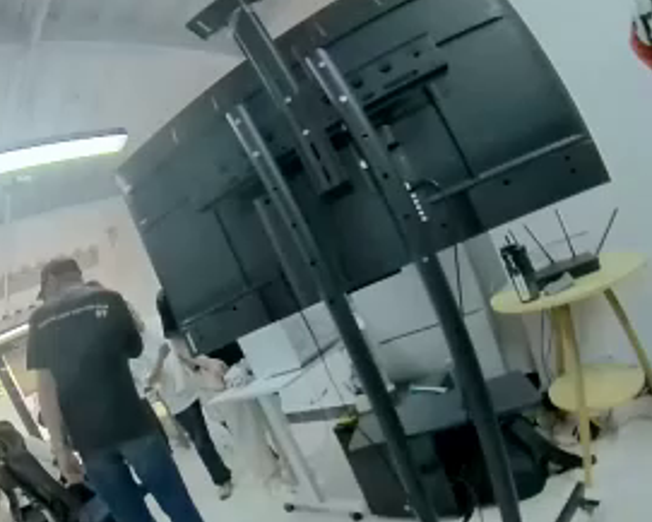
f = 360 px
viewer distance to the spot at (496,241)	175.1 centimetres.
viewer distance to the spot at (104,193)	328.1 centimetres.
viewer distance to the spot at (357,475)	140.1 centimetres.
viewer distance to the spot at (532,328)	168.9 centimetres.
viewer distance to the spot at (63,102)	216.0 centimetres.
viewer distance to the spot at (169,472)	125.4 centimetres.
